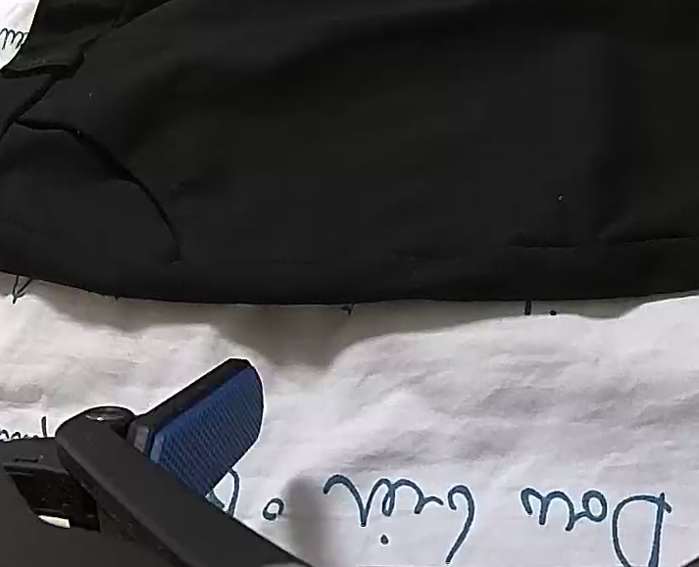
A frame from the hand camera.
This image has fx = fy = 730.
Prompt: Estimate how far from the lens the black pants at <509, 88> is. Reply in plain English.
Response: 8.7 inches or so.

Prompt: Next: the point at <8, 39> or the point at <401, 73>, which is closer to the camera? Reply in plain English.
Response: The nearer one is the point at <401, 73>.

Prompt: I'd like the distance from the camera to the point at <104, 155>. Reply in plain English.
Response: I'd estimate 9.4 inches.

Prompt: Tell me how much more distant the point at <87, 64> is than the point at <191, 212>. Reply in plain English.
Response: Estimated 1.8 inches.

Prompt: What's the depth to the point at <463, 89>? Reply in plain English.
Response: Roughly 8.8 inches from the viewpoint.

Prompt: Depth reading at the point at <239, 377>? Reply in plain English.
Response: Looks like 5.3 inches.

